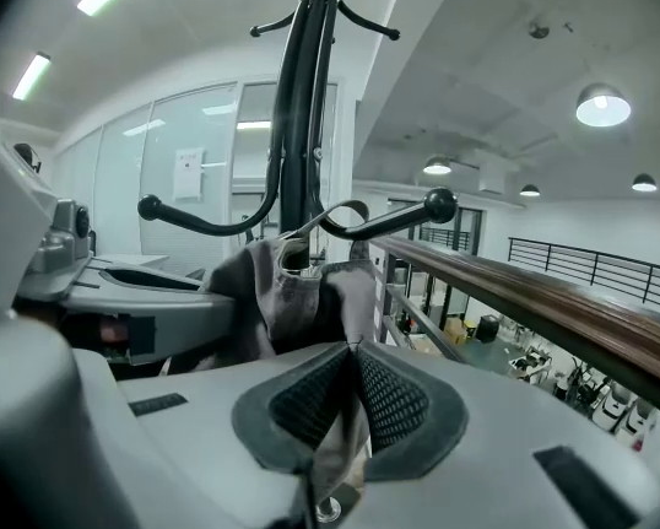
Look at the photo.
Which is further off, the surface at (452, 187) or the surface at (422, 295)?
the surface at (422, 295)
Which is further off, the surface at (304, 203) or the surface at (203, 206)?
the surface at (203, 206)
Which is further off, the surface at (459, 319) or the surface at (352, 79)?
the surface at (459, 319)
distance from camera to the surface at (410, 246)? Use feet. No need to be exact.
about 2 ft
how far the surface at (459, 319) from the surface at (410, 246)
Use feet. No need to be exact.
about 21 ft
